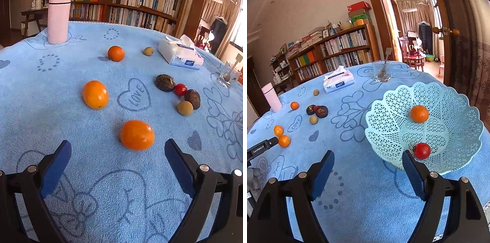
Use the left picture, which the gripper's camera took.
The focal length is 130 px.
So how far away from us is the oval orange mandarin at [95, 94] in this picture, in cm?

17.5

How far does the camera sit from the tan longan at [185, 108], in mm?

202

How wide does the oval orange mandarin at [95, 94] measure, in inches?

1.4

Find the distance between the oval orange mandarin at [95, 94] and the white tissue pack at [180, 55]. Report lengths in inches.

10.6

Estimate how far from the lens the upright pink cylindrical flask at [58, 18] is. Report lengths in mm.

278

